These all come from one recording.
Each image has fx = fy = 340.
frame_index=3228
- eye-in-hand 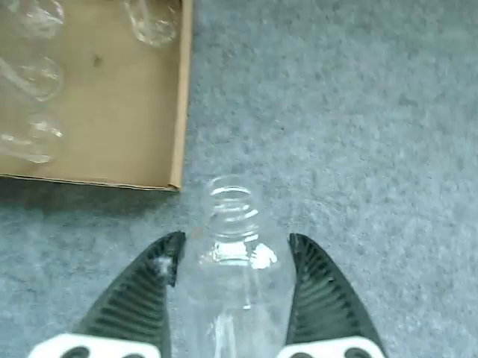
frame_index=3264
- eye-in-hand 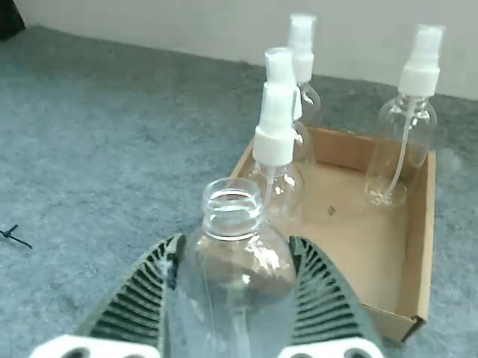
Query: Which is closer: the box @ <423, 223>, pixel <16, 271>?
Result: box @ <423, 223>
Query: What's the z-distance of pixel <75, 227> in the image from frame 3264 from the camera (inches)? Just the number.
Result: 12.2
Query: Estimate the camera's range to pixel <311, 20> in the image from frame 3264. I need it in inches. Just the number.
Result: 9.0
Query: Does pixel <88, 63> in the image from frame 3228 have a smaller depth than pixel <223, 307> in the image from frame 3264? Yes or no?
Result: No
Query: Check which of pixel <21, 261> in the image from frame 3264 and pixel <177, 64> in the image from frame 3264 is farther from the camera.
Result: pixel <177, 64> in the image from frame 3264
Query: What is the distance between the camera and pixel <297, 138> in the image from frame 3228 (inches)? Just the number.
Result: 10.6
